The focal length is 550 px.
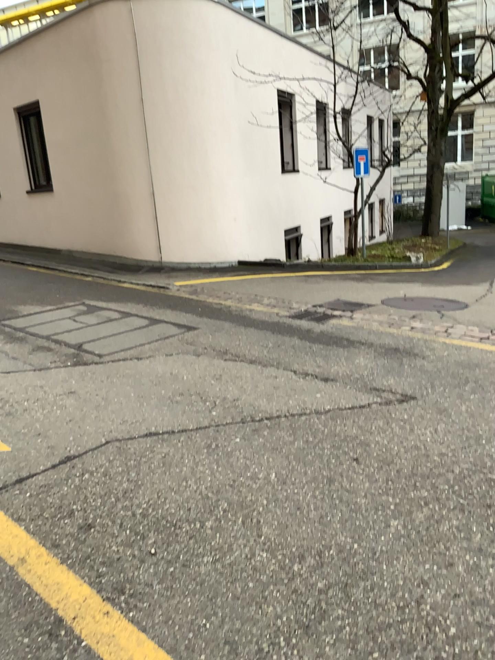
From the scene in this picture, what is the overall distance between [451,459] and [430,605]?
1.11 m

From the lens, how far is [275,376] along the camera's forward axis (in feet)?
13.7

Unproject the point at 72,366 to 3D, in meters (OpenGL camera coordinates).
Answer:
(-1.45, -0.36, -4.57)

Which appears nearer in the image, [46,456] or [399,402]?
[46,456]

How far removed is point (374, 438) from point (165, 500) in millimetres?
1272

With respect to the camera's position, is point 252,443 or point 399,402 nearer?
point 252,443

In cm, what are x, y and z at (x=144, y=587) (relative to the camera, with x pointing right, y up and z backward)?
(-39, -100, -208)

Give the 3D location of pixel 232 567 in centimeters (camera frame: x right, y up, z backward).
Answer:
(-6, -96, -217)

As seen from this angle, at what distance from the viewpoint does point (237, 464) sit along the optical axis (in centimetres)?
295

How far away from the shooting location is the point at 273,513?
8.25ft

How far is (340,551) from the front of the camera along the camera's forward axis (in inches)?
88.1

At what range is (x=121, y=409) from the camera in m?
3.70

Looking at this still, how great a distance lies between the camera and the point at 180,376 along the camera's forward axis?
4238mm

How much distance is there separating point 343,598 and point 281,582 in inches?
9.3

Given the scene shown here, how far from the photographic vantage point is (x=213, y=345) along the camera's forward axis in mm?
4926

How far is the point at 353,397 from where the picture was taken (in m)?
3.79

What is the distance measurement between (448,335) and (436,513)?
2.80m

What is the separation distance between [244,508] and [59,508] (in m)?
0.88

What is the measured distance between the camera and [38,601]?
203cm

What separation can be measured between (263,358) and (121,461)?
1.82 m
